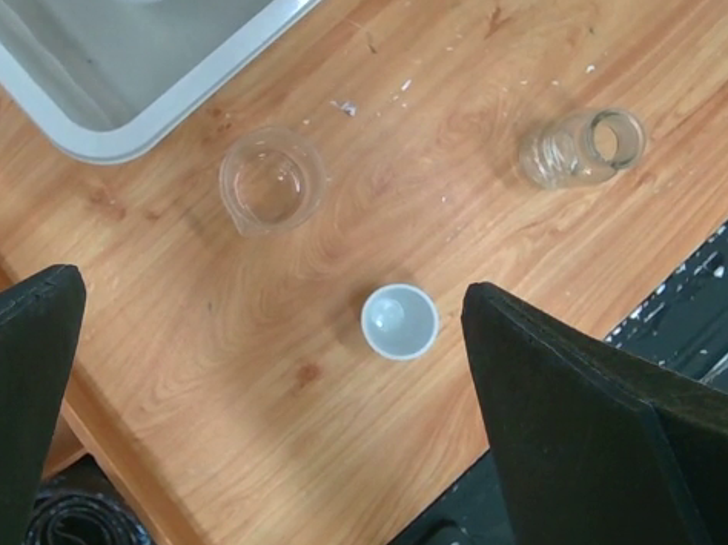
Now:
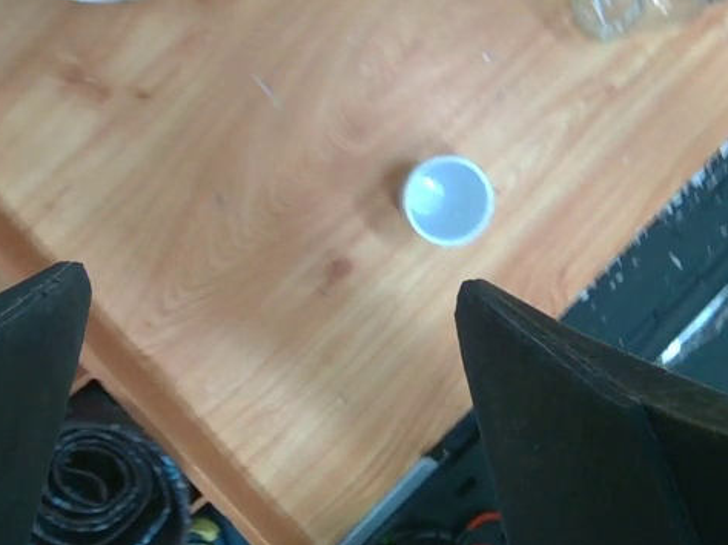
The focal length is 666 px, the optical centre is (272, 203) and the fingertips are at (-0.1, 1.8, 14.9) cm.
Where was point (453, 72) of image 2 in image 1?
[415, 211]
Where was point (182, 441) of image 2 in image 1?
[159, 516]
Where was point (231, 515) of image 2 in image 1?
out of view
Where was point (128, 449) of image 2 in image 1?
[111, 518]
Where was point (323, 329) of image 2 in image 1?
[292, 426]
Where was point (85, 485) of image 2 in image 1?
out of view
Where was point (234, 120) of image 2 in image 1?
[226, 241]
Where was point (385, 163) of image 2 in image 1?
[353, 284]
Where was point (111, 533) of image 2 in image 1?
out of view
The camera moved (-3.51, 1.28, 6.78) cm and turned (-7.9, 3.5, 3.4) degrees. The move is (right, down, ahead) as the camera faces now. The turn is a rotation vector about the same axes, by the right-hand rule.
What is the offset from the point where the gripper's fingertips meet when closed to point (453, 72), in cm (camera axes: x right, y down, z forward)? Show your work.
In image 1: (415, 211)
Lens distortion: small
Corrected for the turn = (415, 211) rotated by (7.9, -3.5, -3.4) degrees = (371, 112)
Disparity in x = 371 − 453 = -82 px
Pixels from centre = 371 − 272 = 99 px
Depth = (focal length × move right − pixels from centre × move ahead) / disparity = (666 × (-3.51) − 99 × 6.78) / (-82) = (-2337.66 − 671.22) / (-82) = -3008.88 / (-82) = 36.7 cm
Right of the camera = (x − centre x) × depth / focal length = (453 − 272) × 36.7 / 666 = 10.0 cm
Down from the camera = (y − centre y) × depth / focal length = (72 − 203) × 36.7 / 666 = -7.2 cm
Offset = (right, down, depth) − fingertips = (10.0, -7.2, 36.7) − (-0.1, 1.8, 14.9) = (10.1, -9.0, 21.8) cm
If I closed now, would that point be between the fingertips? no
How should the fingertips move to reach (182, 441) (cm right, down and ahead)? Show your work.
In image 1: (159, 516)
Lens distortion: small
Corrected for the turn = (159, 516) rotated by (7.9, -3.5, -3.4) degrees = (139, 420)
Disparity in x = 139 − 182 = -43 px
Pixels from centre = 139 − 272 = -133 px
Depth = (focal length × move right − pixels from centre × move ahead) / disparity = (666 × (-3.51) − (-133) × 6.78) / (-43) = (-2337.66 − (-901.74)) / (-43) = -1435.92 / (-43) = 33.4 cm
Right of the camera = (x − centre x) × depth / focal length = (182 − 272) × 33.4 / 666 = -4.5 cm
Down from the camera = (y − centre y) × depth / focal length = (441 − 203) × 33.4 / 666 = 11.9 cm
Offset = (right, down, depth) − fingertips = (-4.5, 11.9, 33.4) − (-0.1, 1.8, 14.9) = (-4.4, 10.1, 18.5) cm
If I closed now, would that point be between the fingertips? no
